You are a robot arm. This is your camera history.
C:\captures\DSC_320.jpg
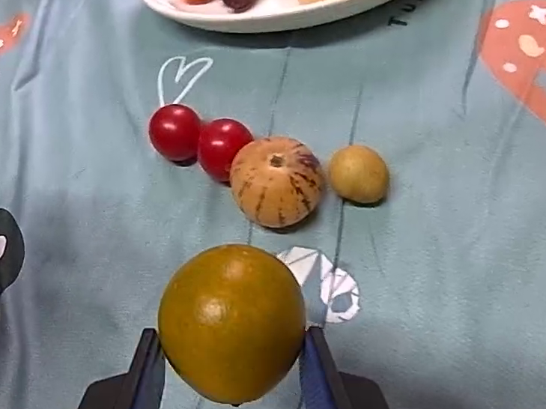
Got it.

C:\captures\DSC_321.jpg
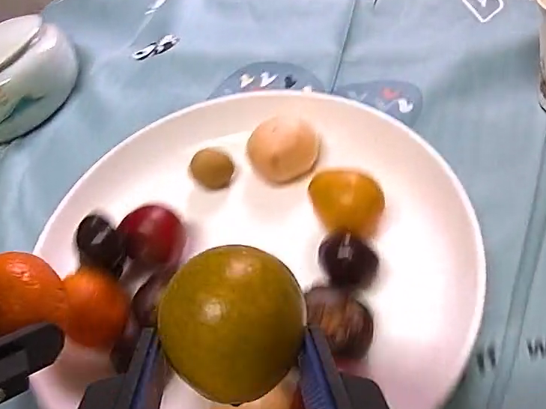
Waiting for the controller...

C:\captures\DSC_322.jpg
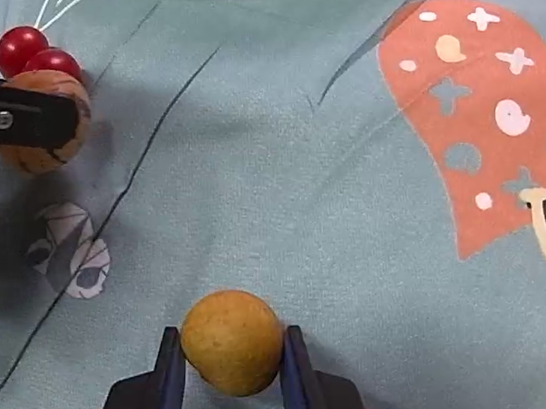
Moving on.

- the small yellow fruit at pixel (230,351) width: 26 millimetres
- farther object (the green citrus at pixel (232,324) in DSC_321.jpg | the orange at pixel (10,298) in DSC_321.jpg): the orange
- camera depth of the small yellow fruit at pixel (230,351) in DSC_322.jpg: 100 millimetres
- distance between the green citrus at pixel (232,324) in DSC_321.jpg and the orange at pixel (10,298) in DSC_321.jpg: 91 millimetres
